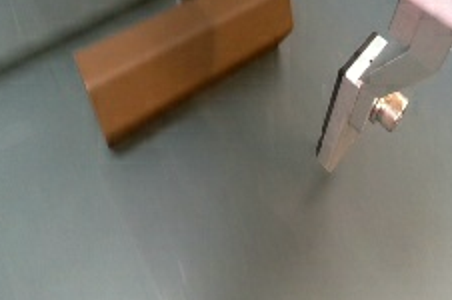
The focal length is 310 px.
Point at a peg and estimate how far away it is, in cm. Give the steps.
Location: (183, 53)
Endpoints: (92, 99), (289, 1)
Size in the image = sqrt((289 - 92)^2 + (99 - 1)^2) = 220 px
Actual size: about 9.9 cm
Distance = focal length * actual size / size in the image = 310 * 9.9 / 220 = 13.9 cm
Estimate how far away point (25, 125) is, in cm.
14.1
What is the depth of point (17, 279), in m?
0.111
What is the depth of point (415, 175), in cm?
14.2
